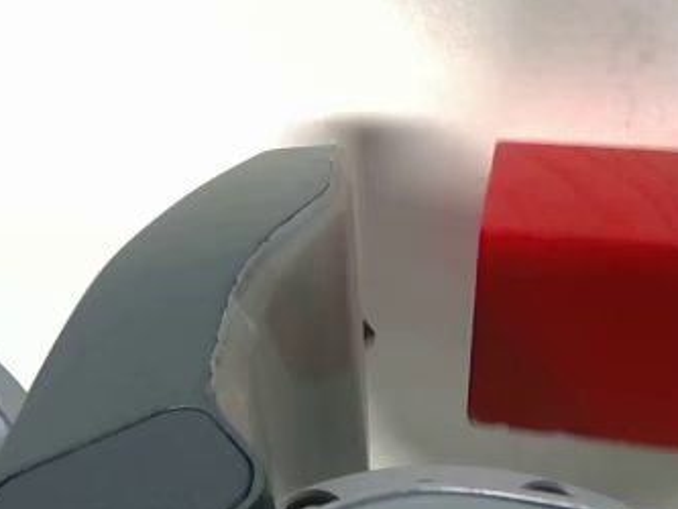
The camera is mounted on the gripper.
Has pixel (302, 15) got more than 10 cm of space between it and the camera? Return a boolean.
True

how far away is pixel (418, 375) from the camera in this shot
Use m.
Approx. 0.191 m.

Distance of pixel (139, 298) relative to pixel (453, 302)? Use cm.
Approx. 10.3 cm.

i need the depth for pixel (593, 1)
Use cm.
Approx. 14.1 cm.

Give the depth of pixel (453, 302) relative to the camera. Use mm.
Approx. 179 mm.

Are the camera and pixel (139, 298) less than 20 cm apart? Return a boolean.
True

